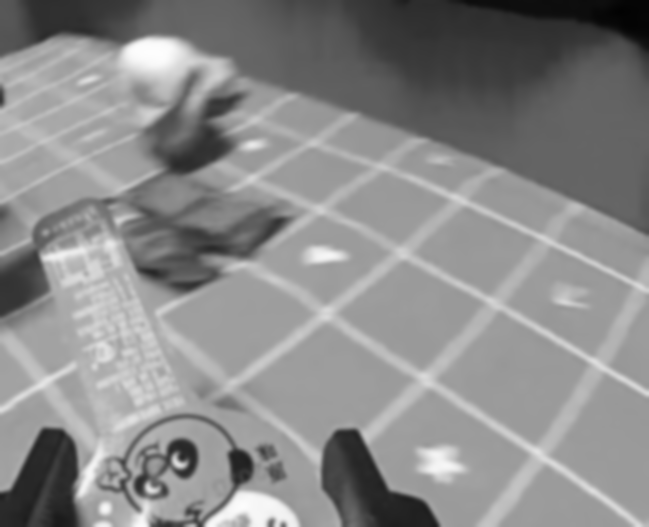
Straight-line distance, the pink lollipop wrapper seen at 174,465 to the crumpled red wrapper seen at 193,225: 17.2 centimeters.
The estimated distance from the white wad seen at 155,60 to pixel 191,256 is 15.1 centimeters.
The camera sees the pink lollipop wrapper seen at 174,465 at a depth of 10.2 centimeters.
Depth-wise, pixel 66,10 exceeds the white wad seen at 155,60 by 20.7 centimeters.
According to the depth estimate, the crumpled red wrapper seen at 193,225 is 26.3 centimeters from the camera.
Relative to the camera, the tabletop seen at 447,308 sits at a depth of 23.5 centimeters.
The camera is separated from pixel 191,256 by 24.8 centimeters.
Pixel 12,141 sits 35.7 centimeters from the camera.
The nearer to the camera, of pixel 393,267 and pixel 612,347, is pixel 612,347.
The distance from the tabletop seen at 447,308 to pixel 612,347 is 7.0 centimeters.
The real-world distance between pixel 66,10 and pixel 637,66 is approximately 53.3 centimeters.
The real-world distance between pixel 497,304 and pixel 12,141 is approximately 31.7 centimeters.
